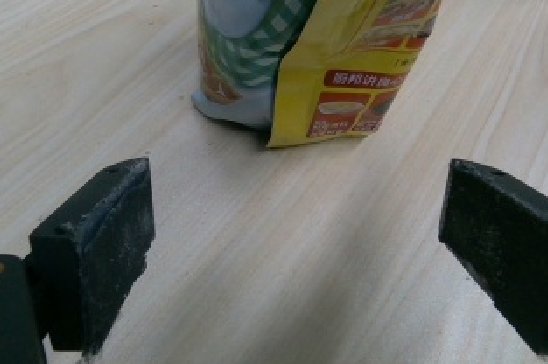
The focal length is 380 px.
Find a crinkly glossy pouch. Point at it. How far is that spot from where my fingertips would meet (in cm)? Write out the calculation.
Where the fingertips would meet: at (297, 181), depth ≈ 11.4 cm
Crinkly glossy pouch: at (317, 13), depth ≈ 8.5 cm
Forward = object depth - fingertip depth = 8.5 - 11.4 = -2.9 cm
Right of the fingertips ≈ 0.2 cm
Down from the fingertips ≈ -3.9 cm
Straight-line distance = √(forward² + right² + down²) = √((-2.9)² + 0.2² + (-3.9)²) = 4.9 cm
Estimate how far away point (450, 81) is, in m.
0.18
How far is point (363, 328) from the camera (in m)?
0.12
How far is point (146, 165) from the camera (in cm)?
8.9
